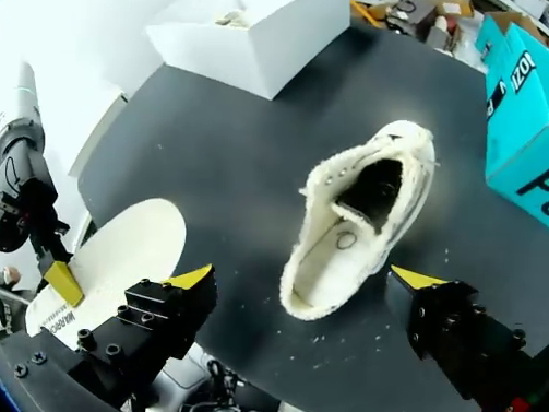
### depth from camera for the spot at (152, 169)
36.9 cm

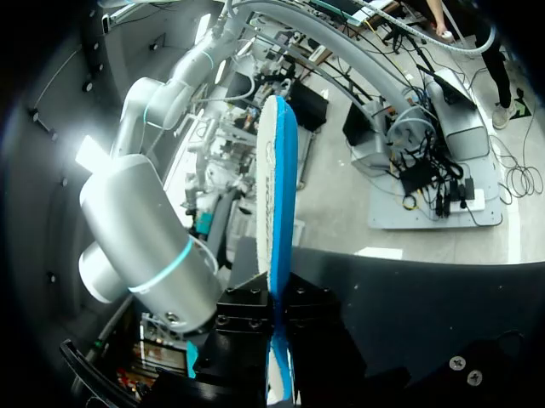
### depth from camera for the spot at (242, 74)
157.4 cm

